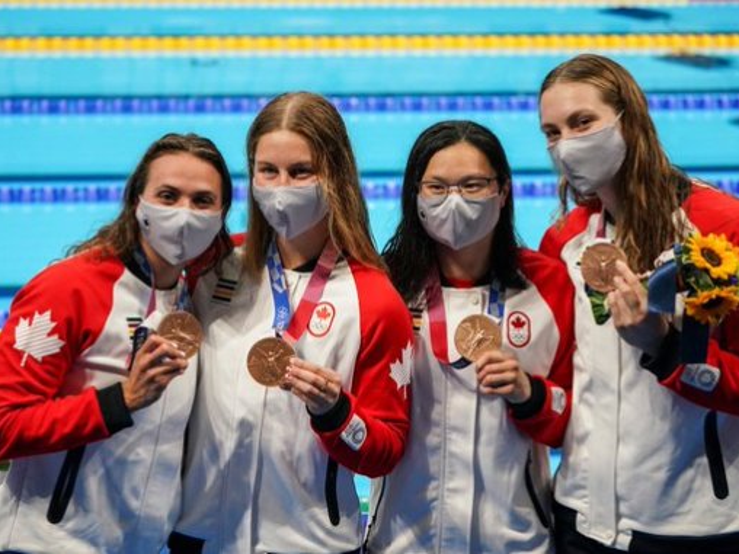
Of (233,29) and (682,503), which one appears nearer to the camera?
(682,503)

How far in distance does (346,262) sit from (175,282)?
0.37 m

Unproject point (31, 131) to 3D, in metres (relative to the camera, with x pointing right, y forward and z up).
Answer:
(-2.03, 14.21, 0.87)

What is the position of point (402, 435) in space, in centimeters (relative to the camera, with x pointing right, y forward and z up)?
(7, 485, -32)

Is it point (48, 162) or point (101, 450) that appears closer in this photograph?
point (101, 450)

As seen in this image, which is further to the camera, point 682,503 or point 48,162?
point 48,162

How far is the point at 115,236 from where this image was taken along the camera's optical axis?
5.00 m

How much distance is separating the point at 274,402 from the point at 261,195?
1.43 ft

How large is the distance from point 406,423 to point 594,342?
0.43 meters

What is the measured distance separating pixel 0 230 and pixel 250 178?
747 cm

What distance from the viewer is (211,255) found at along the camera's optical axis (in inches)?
205

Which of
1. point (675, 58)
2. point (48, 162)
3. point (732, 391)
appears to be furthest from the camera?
point (675, 58)

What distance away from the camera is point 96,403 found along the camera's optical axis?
452cm

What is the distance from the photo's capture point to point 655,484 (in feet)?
15.9

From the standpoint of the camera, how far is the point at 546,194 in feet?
44.2

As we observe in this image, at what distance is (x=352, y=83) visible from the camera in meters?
15.4

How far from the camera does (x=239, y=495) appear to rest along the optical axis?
4.91 metres

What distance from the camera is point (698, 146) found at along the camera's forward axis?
14.2m

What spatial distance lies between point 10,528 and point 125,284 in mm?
548

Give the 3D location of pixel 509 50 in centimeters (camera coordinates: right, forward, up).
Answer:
(97, 1638, 157)

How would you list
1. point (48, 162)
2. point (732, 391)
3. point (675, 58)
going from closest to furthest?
point (732, 391), point (48, 162), point (675, 58)

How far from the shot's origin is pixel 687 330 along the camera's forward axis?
4.48m

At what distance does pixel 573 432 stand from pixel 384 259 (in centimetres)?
61
